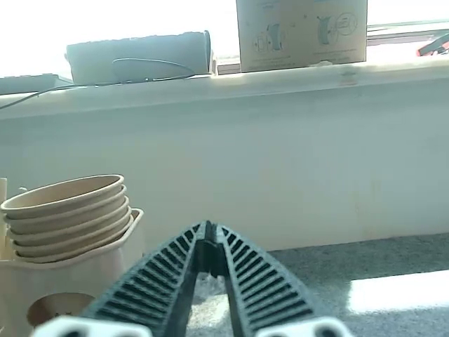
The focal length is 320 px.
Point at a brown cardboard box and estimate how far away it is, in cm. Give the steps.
Position in the image: (302, 31)
Endpoints: (238, 36), (366, 36)
Size in pixels = 366 - 238 = 128 px
Actual size ~ 18.8 cm
Distance from the camera = focal length * actual size / size in pixels = 320 * 18.8 / 128 = 47.0 cm
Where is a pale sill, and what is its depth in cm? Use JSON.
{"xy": [280, 74], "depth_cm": 42.4}
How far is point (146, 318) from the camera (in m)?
0.081
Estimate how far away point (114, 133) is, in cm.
46.4
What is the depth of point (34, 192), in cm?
22.8
